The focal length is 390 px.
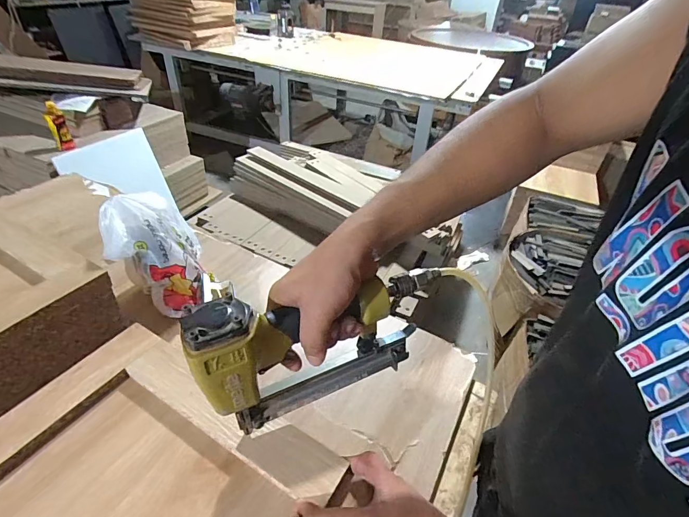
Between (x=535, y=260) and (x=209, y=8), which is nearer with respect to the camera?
(x=535, y=260)

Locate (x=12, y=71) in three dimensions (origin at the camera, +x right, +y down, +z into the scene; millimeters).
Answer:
(-1315, -742, 1543)

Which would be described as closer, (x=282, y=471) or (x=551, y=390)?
(x=551, y=390)

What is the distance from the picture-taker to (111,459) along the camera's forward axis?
1.385ft

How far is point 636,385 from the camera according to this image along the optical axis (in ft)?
0.834

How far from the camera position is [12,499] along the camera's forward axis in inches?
15.02

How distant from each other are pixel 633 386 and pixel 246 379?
0.296 m

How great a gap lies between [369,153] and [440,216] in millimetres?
2236

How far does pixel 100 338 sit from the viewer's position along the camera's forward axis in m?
0.649

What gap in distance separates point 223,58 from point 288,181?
1.285m

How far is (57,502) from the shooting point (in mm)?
386

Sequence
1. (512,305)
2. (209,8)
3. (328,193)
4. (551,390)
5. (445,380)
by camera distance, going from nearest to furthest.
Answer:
(551,390) → (445,380) → (512,305) → (328,193) → (209,8)

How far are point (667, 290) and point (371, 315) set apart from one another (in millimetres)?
236

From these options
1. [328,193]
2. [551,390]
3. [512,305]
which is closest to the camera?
[551,390]

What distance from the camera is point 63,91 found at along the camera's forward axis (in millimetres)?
1633

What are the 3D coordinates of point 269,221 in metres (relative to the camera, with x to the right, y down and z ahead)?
(-0.330, -0.162, 1.699)

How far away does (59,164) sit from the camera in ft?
5.108

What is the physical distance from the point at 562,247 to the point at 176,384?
1.511 m

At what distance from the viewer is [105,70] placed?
1751 millimetres

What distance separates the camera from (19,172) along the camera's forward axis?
163.9 cm

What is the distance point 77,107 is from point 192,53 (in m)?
1.000

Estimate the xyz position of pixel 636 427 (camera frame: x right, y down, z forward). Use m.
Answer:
(0.189, 0.109, 0.251)
